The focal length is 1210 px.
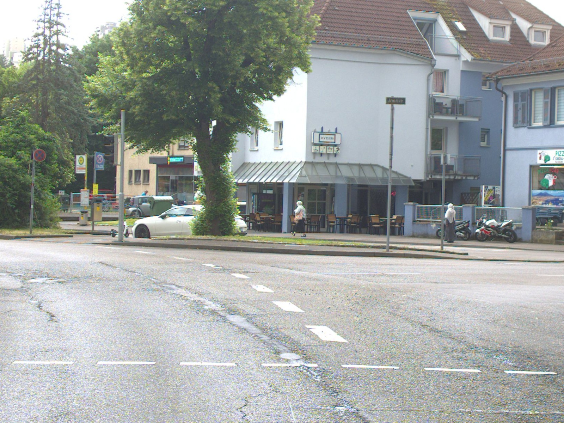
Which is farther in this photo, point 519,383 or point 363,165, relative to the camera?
point 363,165

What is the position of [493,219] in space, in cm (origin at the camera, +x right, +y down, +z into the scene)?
(850, 32, 4856)

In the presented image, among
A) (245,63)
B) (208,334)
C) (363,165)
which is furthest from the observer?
(363,165)

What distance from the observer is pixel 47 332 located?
41.7 ft

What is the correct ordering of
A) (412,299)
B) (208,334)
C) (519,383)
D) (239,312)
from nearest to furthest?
1. (519,383)
2. (208,334)
3. (239,312)
4. (412,299)

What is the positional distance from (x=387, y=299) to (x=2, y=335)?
280 inches

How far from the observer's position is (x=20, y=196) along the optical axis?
43.3 m

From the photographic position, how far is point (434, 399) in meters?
9.10

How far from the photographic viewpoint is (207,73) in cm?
3789

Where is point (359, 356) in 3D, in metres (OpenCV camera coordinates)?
(0.72, 1.34, 11.26)

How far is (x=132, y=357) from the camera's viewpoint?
11.0 meters

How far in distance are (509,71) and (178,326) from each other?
50.2 metres

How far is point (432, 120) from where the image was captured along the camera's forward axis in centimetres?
5827

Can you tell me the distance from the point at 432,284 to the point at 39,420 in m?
14.6

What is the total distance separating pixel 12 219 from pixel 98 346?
3320 cm

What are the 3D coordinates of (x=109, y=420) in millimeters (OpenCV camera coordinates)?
(-1123, 1353, 7882)

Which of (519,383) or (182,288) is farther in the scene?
(182,288)

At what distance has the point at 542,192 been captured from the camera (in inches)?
2091

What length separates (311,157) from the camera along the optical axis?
187 feet

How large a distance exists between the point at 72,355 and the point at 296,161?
4742 centimetres

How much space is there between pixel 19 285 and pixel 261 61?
70.0 feet

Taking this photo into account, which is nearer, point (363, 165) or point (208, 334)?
point (208, 334)

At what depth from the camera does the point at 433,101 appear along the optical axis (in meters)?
58.2
